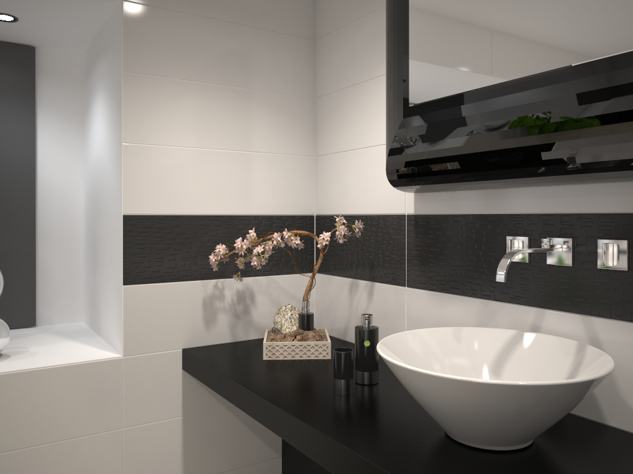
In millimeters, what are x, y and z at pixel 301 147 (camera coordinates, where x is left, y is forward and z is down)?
(71, 2586, -340)

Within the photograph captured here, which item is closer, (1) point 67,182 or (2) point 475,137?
(2) point 475,137

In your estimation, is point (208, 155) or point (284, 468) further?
point (284, 468)

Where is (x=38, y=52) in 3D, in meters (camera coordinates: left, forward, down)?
(1.39, 2.74, -0.84)

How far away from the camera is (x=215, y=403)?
2.36 meters

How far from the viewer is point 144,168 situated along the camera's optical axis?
2.19 metres

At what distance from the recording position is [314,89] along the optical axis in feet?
8.62

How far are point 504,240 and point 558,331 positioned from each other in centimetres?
31

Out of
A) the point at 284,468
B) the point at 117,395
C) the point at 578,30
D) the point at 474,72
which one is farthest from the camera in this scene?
the point at 284,468

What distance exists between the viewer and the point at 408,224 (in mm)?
2078

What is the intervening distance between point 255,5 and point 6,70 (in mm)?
1261

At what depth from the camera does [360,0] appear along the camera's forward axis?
2.33 m

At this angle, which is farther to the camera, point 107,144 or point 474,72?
point 107,144

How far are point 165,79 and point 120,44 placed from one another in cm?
22

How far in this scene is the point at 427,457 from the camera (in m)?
1.25

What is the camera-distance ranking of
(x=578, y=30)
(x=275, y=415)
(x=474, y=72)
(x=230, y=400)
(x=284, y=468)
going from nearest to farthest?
(x=578, y=30) → (x=474, y=72) → (x=275, y=415) → (x=230, y=400) → (x=284, y=468)

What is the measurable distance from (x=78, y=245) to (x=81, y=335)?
533 mm

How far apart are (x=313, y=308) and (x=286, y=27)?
1.33 meters

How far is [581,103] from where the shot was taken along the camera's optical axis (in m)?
1.24

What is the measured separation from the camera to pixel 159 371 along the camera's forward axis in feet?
7.30

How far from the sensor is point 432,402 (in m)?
1.24

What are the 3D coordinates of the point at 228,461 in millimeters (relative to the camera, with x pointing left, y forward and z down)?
(384, 2389, 1058)

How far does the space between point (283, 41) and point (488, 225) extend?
1.34m
